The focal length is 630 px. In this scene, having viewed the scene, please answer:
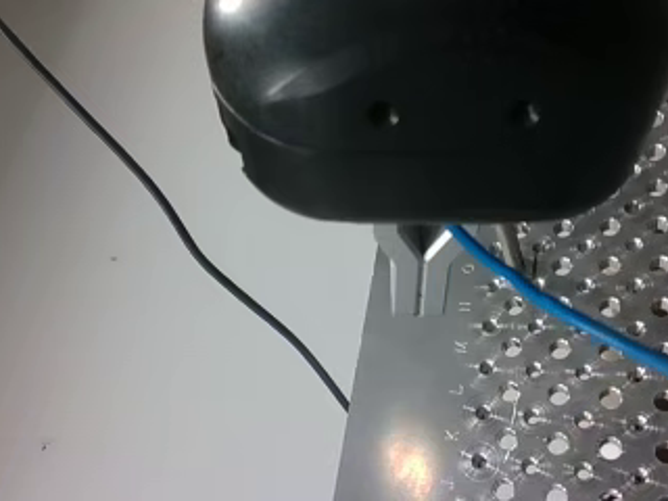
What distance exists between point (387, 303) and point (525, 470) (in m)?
0.100

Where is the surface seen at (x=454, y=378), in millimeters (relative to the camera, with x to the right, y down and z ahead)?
(53, 57, 278)

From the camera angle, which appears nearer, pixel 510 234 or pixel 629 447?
pixel 629 447

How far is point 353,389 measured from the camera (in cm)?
29.5

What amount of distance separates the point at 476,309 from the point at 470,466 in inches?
2.77

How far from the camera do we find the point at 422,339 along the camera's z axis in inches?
11.50

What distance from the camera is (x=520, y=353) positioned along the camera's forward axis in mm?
271

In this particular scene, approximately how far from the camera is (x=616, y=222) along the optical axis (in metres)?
0.283

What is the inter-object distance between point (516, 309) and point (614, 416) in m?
0.063

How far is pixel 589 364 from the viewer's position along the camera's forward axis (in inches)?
10.16

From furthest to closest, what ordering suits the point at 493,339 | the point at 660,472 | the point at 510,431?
the point at 493,339 → the point at 510,431 → the point at 660,472

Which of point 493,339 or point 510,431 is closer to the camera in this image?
point 510,431

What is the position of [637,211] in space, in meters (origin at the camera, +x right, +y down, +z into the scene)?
(0.138, -0.018, 0.282)

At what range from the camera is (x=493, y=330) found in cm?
28.3

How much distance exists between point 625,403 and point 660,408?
0.043ft

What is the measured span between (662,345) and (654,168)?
0.087 metres

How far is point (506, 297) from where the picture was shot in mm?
286

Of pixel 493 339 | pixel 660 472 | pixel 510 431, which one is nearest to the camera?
pixel 660 472

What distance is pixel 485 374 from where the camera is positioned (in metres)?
0.273

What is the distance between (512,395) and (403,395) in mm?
48

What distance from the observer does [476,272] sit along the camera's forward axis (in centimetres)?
29.8

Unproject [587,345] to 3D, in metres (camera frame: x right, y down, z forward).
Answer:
(0.107, 0.040, 0.262)
